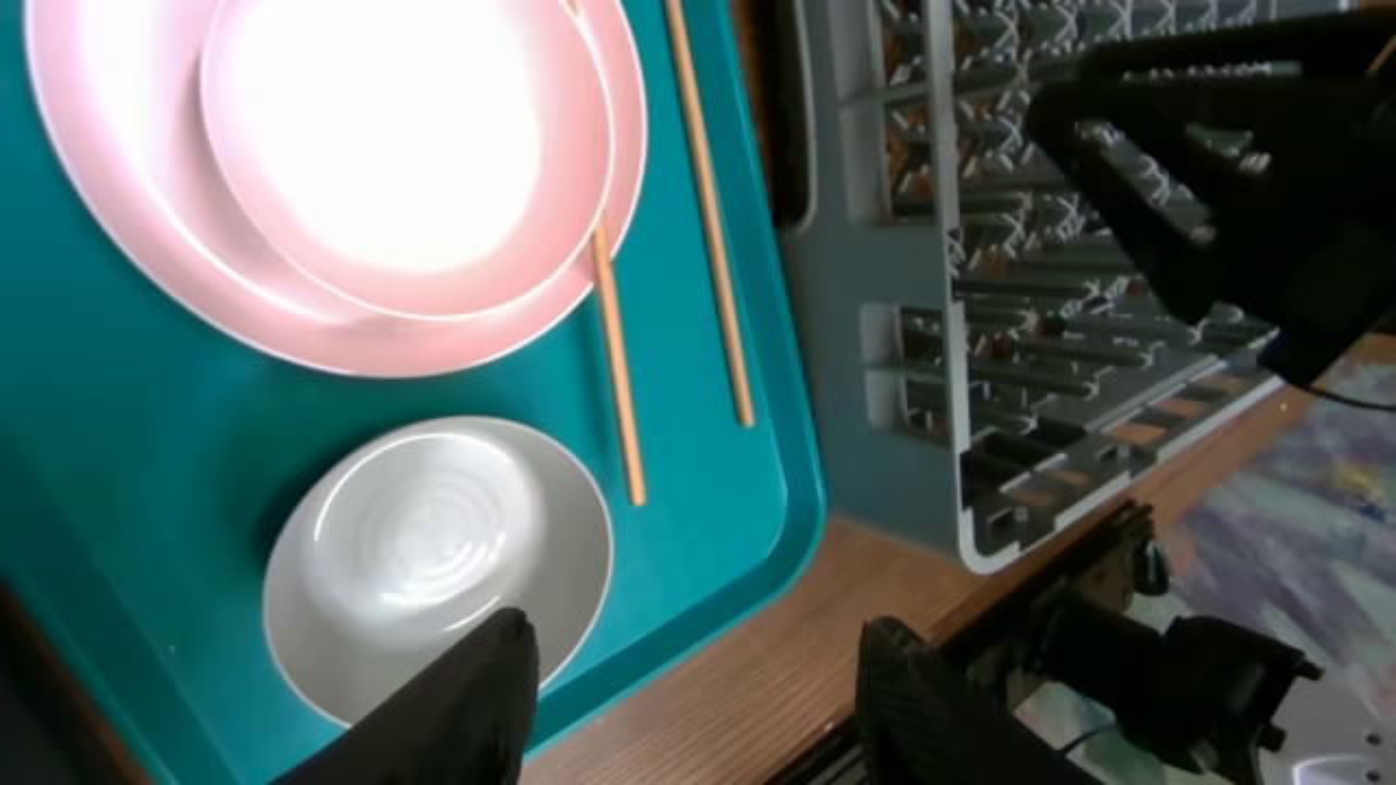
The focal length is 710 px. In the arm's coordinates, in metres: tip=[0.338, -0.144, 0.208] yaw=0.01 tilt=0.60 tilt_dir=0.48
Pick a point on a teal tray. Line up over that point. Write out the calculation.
Teal tray: pixel (171, 435)
Spot straight below the gripper: (410, 386)
Offset right in the image ≈ -0.078 m
Offset up in the image ≈ -0.010 m
Image right, in the arm's axes = (cos(yaw), sin(yaw)) = (cos(0.01), sin(0.01)) = (1.000, 0.010)
Image up, in the arm's axes = (-sin(yaw), cos(yaw)) = (-0.010, 1.000)
Move = offset right × image right + offset up × image up = -0.078 × (1.000, 0.010) + (-0.010) × (-0.010, 1.000) = (-0.078, -0.011) m
Target = tip + move = (0.338, -0.144) + (-0.078, -0.011) = (0.260, -0.155) m
Distance to move = √((-0.078)² + (-0.011)²) = 0.079 m
Lined up before the move (within 0.02 m)? 0.079 ≥ 0.02, so no
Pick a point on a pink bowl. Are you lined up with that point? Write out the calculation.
Pink bowl: pixel (419, 188)
Spot straight below the gripper: (410, 386)
Offset right in the image ≈ 0.006 m
Offset up in the image ≈ 0.074 m
Image right, in the arm's axes = (cos(yaw), sin(yaw)) = (cos(0.01), sin(0.01)) = (1.000, 0.010)
Image up, in the arm's axes = (-sin(yaw), cos(yaw)) = (-0.010, 1.000)
Move = offset right × image right + offset up × image up = 0.006 × (1.000, 0.010) + 0.074 × (-0.010, 1.000) = (0.005, 0.074) m
Target = tip + move = (0.338, -0.144) + (0.005, 0.074) = (0.343, -0.070) m
Distance to move = √(0.005² + 0.074²) = 0.074 m
Lined up (within 0.02 m)? 0.074 ≥ 0.02, so no
